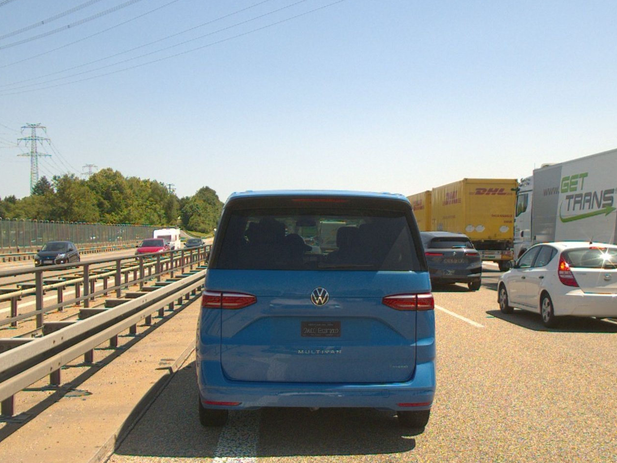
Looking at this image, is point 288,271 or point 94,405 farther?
point 94,405

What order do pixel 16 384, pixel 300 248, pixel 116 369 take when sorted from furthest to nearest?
pixel 116 369
pixel 300 248
pixel 16 384

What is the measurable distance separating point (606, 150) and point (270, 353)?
54.4 ft

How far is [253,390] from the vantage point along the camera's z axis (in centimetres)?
554

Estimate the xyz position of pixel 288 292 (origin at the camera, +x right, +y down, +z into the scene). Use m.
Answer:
(-0.14, 0.41, 5.60)

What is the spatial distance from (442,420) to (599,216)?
16.0 meters

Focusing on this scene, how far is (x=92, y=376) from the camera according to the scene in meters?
8.11

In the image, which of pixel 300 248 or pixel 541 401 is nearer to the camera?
pixel 300 248

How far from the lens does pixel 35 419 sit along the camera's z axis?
245 inches

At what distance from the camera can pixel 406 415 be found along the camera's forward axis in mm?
6108

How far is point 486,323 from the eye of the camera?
1451 cm

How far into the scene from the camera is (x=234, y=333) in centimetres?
564

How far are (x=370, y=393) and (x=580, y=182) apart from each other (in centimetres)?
1773

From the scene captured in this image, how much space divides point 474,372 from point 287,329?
4.17 m

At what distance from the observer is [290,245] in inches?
225

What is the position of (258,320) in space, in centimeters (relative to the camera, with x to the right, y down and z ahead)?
(-36, 61, 563)

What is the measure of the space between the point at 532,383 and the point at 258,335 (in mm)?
4103

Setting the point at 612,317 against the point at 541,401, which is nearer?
the point at 541,401

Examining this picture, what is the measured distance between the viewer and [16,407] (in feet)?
20.2

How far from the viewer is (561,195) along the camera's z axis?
23.0m

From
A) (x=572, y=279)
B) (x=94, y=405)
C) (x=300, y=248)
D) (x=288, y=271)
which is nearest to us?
(x=288, y=271)

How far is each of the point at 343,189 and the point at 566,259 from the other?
8601 mm

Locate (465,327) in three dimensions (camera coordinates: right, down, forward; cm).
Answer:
(274, 160, 1374)
